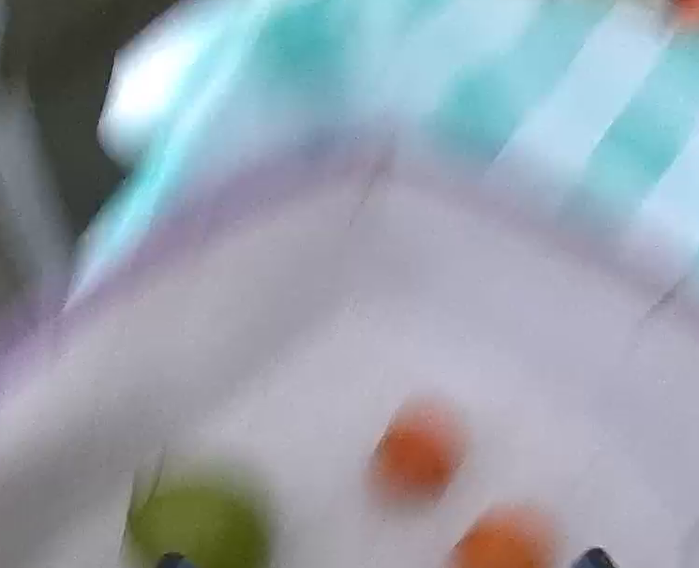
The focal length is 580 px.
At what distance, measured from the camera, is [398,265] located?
0.349m

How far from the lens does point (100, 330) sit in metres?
0.236

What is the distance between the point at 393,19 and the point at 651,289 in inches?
8.01

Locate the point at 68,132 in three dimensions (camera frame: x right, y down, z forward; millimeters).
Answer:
(-267, -157, 499)

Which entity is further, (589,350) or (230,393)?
(230,393)

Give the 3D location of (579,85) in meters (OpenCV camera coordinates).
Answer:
(0.189, -0.178, 0.448)

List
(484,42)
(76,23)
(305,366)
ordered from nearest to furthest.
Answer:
(305,366) → (484,42) → (76,23)

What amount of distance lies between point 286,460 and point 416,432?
71 mm

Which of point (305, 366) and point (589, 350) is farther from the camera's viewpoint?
point (305, 366)

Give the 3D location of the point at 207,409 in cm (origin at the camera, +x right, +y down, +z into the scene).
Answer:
(-8.0, 6.8, 31.1)

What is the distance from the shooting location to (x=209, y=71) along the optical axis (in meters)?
0.298

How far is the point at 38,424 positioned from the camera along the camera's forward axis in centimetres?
22.3

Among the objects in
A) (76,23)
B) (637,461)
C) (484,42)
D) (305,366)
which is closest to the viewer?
(637,461)

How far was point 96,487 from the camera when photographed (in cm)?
26.7

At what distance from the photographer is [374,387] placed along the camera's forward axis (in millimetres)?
325

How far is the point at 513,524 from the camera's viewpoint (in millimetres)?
239

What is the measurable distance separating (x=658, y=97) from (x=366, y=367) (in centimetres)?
33.9

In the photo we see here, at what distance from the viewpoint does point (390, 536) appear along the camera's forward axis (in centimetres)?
25.9

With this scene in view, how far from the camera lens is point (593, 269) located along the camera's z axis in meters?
0.264

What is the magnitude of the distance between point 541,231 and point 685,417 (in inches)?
4.69

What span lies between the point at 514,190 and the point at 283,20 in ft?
0.490

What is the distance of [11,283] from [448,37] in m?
0.563

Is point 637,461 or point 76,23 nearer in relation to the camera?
point 637,461
